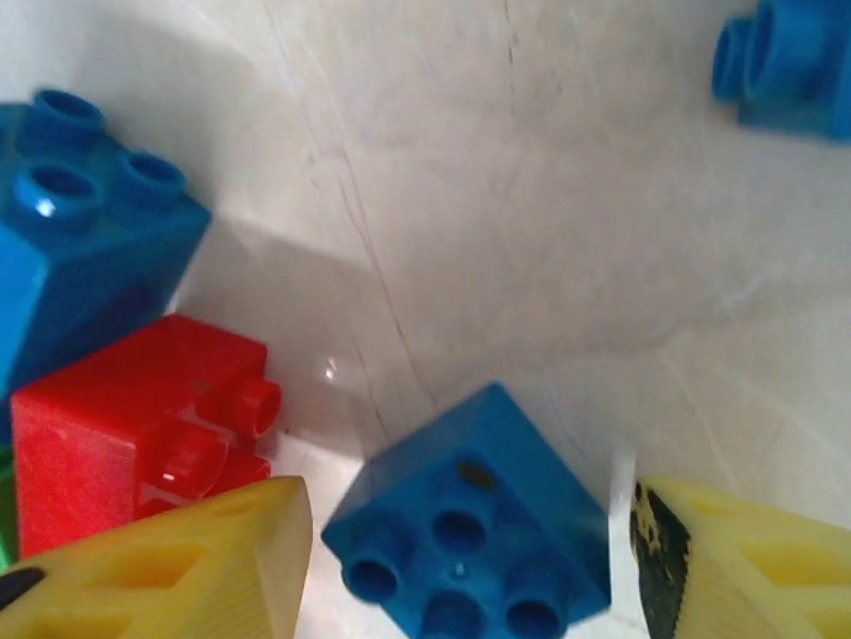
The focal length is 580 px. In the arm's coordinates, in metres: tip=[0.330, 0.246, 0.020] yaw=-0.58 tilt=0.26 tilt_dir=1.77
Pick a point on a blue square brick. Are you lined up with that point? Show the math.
Blue square brick: pixel (465, 530)
Spot straight below the gripper: (470, 506)
Gap right in the image ≈ 0.002 m
Gap up in the image ≈ 0.005 m, ignoring height (the point only appears below the landing spot because of the viewpoint)
Image right, in the arm's axes = (cos(yaw), sin(yaw)) = (cos(-0.58), sin(-0.58)) = (0.836, -0.548)
Image up, in the arm's axes = (-sin(yaw), cos(yaw)) = (0.548, 0.836)
Move = gap right * image right + gap up * image up = 0.002 * (0.836, -0.548) + 0.005 * (0.548, 0.836) = (0.004, 0.003) m
New position = tip + move = (0.330, 0.246) + (0.004, 0.003) = (0.334, 0.249) m
Length of the move = sqrt(0.004^2 + 0.003^2) = 0.005 m
Lined up (within 0.02 m)? 0.005 < 0.02, so yes
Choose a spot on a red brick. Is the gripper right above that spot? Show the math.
Red brick: pixel (133, 436)
Spot straight below the gripper: (470, 506)
Gap right in the image ≈ -0.039 m
Gap up in the image ≈ 0.022 m
Image right, in the arm's axes = (cos(yaw), sin(yaw)) = (cos(-0.58), sin(-0.58)) = (0.836, -0.548)
Image up, in the arm's axes = (-sin(yaw), cos(yaw)) = (0.548, 0.836)
Move = gap right * image right + gap up * image up = -0.039 * (0.836, -0.548) + 0.022 * (0.548, 0.836) = (-0.021, 0.040) m
New position = tip + move = (0.330, 0.246) + (-0.021, 0.040) = (0.309, 0.286) m
Length of the move = sqrt((-0.021)^2 + 0.040^2) = 0.045 m
Lined up (within 0.02 m)? 0.045 >= 0.02, so no
